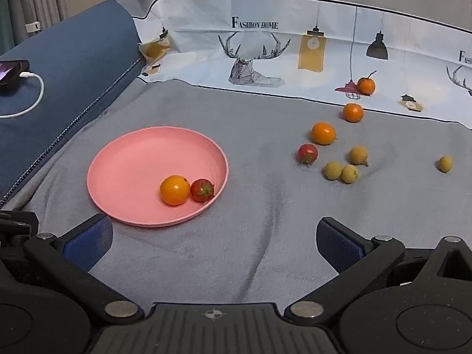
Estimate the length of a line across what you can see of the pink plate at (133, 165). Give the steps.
Real span ≈ 19.7 cm
Opposite edges: (86, 181), (228, 172)
Span in pixels = √((228 − 86)² + (181 − 172)²) = 142 px
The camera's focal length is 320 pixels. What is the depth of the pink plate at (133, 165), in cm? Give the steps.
Distance = focal length × real span / span in pixels = 320 × 19.7 / 142 = 44.4 cm
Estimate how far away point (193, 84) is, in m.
0.673
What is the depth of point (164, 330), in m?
0.051
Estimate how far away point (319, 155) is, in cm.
48.4
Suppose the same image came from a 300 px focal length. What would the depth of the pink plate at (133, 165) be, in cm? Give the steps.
Distance = focal length × real span / span in pixels = 300 × 19.7 / 142 = 41.6 cm
